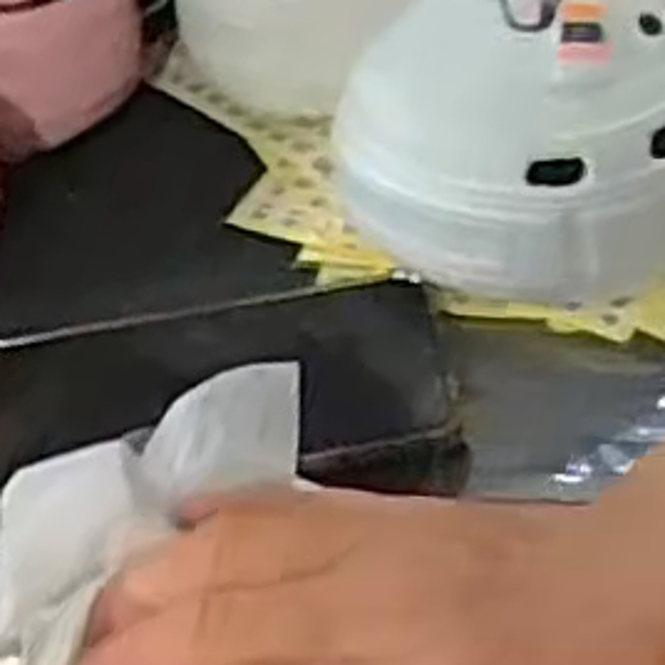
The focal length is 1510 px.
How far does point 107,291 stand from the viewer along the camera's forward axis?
1.802 ft

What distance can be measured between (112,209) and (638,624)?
319 mm

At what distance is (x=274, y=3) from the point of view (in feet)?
1.816

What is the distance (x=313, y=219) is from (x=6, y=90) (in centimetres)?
12.6

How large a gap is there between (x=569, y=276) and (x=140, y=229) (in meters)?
0.166

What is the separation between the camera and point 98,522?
1.083 ft

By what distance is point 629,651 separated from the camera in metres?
0.290

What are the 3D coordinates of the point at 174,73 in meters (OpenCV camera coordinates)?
(-0.065, -0.106, 0.631)

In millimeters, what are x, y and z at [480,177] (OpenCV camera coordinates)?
(45, -47, 467)

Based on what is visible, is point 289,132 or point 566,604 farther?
point 289,132

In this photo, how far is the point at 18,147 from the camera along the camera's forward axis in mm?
583

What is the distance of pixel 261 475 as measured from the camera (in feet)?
1.169

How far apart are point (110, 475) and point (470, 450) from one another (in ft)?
0.550

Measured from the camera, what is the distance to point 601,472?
0.475 meters

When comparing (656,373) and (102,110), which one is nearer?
(656,373)

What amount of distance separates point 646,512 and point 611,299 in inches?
7.64

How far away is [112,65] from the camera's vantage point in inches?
23.18

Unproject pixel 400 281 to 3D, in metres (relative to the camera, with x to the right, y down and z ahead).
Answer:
(0.024, -0.017, 0.524)

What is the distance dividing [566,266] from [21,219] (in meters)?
0.203

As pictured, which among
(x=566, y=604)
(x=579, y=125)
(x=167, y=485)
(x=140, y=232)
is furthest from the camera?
(x=140, y=232)

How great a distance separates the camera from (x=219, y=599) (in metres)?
0.302

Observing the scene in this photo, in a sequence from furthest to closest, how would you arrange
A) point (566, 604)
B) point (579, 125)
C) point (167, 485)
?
point (579, 125) > point (167, 485) > point (566, 604)

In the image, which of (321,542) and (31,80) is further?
(31,80)
